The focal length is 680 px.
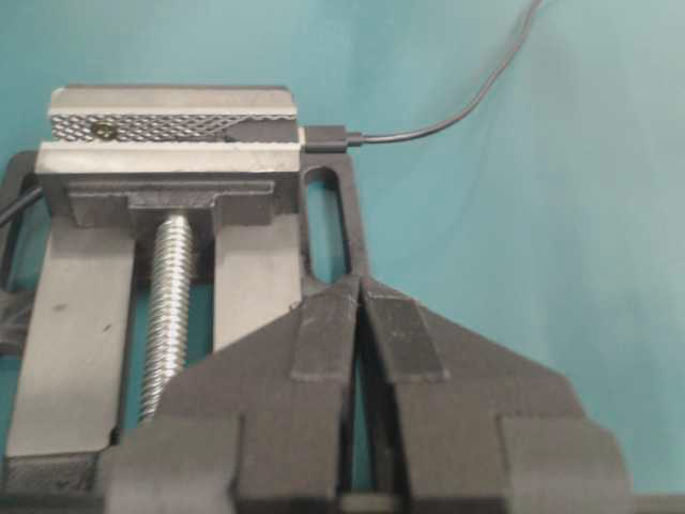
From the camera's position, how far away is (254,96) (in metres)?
0.300

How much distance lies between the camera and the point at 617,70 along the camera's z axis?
1.425 ft

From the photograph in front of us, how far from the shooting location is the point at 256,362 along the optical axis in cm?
9.3

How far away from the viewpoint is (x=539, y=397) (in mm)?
82

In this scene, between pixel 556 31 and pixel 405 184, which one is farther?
pixel 556 31

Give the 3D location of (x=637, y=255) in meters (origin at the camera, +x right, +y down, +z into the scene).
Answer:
(0.153, 0.001, 0.340)

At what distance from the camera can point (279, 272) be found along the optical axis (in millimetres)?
276

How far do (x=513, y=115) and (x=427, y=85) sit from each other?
53mm

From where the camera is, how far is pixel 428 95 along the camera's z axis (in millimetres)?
399

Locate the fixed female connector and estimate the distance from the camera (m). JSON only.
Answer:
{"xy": [267, 132], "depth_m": 0.290}

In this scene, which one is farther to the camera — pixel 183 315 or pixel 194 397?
pixel 183 315

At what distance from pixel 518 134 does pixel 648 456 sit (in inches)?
7.42

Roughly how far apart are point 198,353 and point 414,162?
15.8 centimetres

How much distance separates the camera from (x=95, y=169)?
0.264 meters

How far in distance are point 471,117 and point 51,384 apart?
267 mm

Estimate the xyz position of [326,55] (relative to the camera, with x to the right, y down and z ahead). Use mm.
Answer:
(-3, -120, 413)

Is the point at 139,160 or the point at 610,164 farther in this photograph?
the point at 610,164

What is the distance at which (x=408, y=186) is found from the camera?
35.3 centimetres
